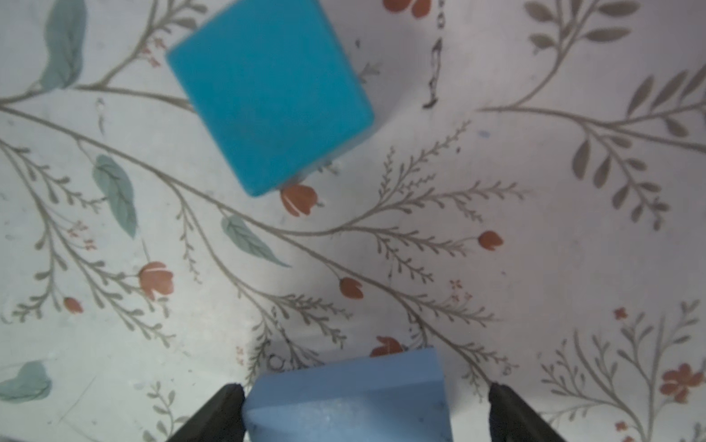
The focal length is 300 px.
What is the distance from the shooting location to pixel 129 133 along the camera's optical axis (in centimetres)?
9.1

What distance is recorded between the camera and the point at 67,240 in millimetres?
99

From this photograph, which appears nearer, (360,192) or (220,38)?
(220,38)

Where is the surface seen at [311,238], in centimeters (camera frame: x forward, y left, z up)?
(9.3, 1.2, -0.5)

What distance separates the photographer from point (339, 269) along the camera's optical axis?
0.308 ft

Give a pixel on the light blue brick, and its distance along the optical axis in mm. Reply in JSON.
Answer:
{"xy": [349, 430], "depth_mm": 87}

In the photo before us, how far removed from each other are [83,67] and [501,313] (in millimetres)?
139

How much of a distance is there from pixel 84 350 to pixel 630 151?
0.181 meters

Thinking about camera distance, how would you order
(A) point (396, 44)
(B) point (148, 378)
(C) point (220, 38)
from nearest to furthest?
(C) point (220, 38)
(A) point (396, 44)
(B) point (148, 378)

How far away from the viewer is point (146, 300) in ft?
0.331

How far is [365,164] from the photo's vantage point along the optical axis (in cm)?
8.8

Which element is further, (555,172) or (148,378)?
(148,378)

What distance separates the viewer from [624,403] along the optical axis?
0.095m

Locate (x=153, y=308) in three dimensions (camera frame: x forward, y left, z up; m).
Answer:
(0.101, 0.065, -0.027)

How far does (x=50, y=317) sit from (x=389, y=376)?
113mm

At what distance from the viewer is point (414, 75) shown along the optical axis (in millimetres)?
82

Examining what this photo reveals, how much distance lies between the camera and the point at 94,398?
109mm
